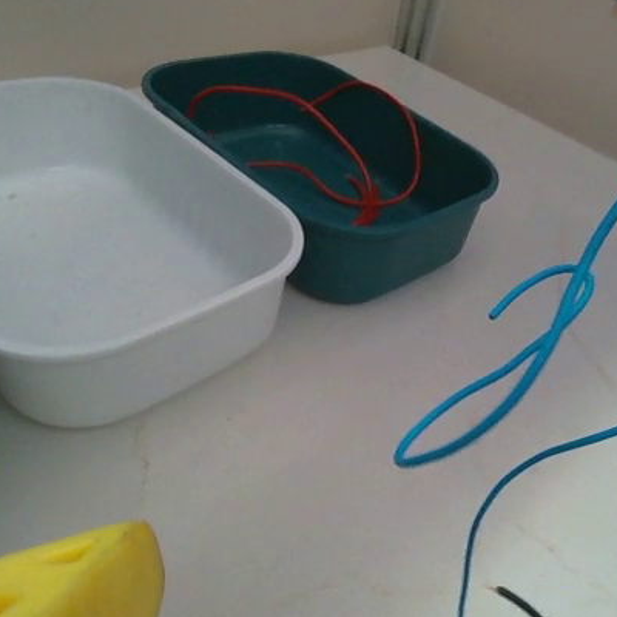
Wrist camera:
Q: If the white plastic tub at (107, 264) stays perfectly still, does the gripper have to move to the right to line up with it? True or false?
A: false
Q: in this photo, which way does the white plastic tub at (107, 264) have to slide to end up at the dark teal plastic tub at (350, 264): right or left?
A: right
